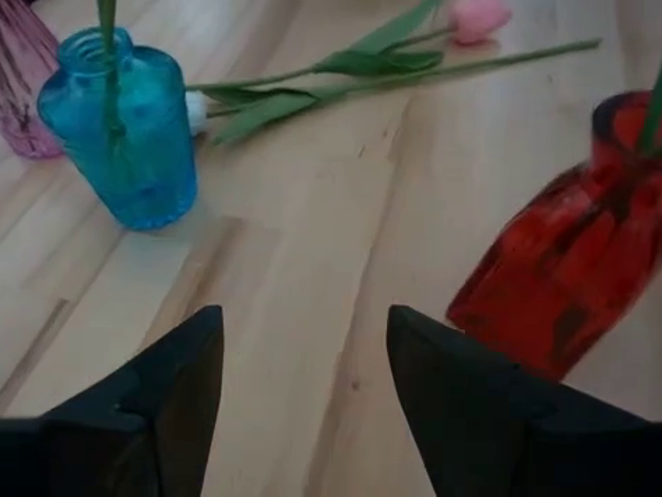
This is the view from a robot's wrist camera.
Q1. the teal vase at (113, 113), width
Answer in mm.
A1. 68 mm.

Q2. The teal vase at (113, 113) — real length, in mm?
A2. 104 mm.

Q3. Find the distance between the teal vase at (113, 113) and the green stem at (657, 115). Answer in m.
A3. 0.207 m.

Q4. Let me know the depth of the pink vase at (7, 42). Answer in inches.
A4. 10.6 in.

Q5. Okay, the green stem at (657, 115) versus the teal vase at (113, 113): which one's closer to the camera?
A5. The green stem.

